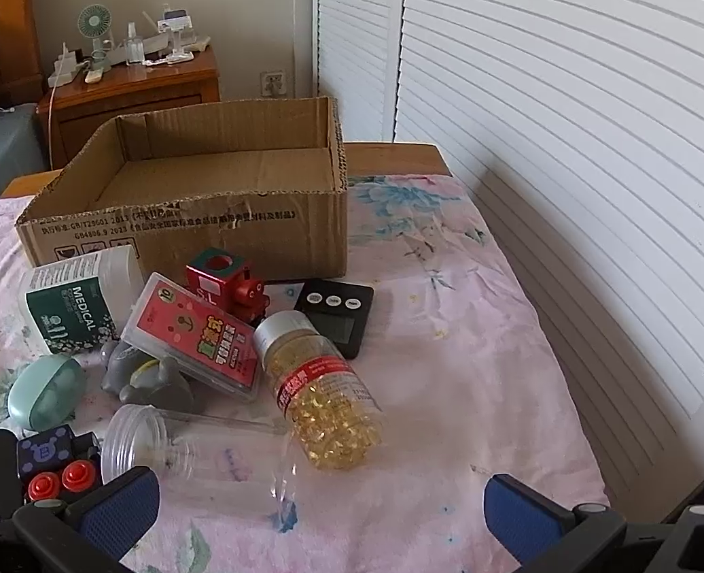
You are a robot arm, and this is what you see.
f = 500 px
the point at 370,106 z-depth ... 1.135 metres
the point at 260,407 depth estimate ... 0.294 metres
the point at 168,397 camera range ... 0.264 metres
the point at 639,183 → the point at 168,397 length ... 0.422 metres
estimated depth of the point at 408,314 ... 0.362 metres
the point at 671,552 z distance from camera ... 0.062 metres
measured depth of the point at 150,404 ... 0.258 metres
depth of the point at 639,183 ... 0.404 metres
